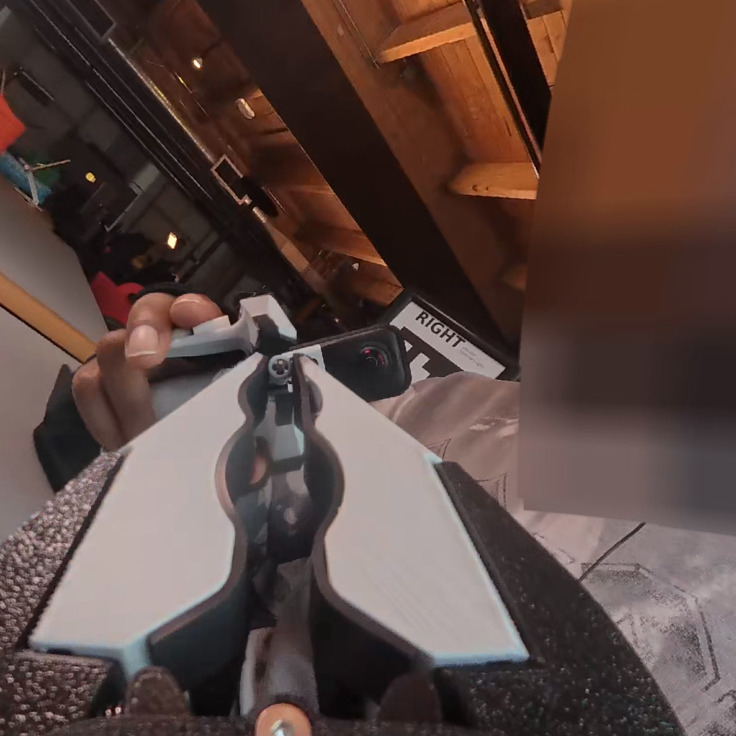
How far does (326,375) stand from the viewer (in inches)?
4.84

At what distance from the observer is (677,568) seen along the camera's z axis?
9.78 inches

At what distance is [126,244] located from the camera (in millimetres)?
4318

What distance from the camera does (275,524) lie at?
38.1 cm

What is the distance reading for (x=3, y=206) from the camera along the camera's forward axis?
101.6 centimetres

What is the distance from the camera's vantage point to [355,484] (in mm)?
89

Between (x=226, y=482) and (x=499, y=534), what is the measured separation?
0.048 meters

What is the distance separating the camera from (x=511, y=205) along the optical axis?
4.771 m

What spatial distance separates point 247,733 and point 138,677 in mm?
16

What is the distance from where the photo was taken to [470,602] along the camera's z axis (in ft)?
0.230

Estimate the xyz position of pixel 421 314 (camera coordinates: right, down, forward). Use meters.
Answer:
(0.077, -0.081, 0.899)

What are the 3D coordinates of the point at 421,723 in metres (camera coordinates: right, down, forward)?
(0.005, 0.040, 0.054)

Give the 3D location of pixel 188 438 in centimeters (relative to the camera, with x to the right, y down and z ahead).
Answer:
(-3.7, 1.5, 9.5)

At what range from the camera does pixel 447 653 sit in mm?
63
